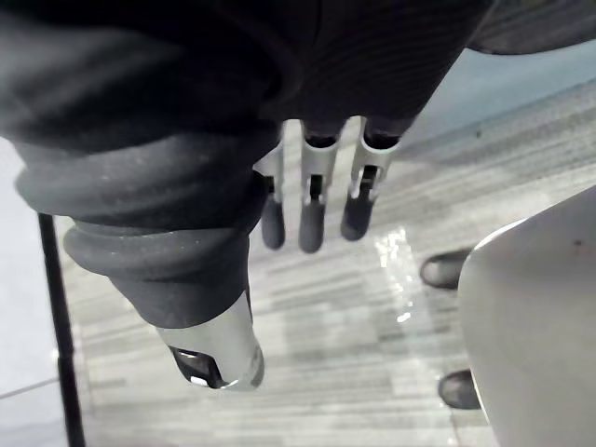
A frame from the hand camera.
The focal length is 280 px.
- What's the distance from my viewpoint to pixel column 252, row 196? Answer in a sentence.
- Pixel column 252, row 196 sits 0.07 m from the camera.
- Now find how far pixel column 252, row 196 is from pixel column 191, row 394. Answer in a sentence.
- Taking depth into account, pixel column 191, row 394 and pixel column 252, row 196 are 0.90 m apart.
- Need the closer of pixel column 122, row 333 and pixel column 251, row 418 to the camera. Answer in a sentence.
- Out of pixel column 122, row 333 and pixel column 251, row 418, closest to the camera is pixel column 251, row 418.
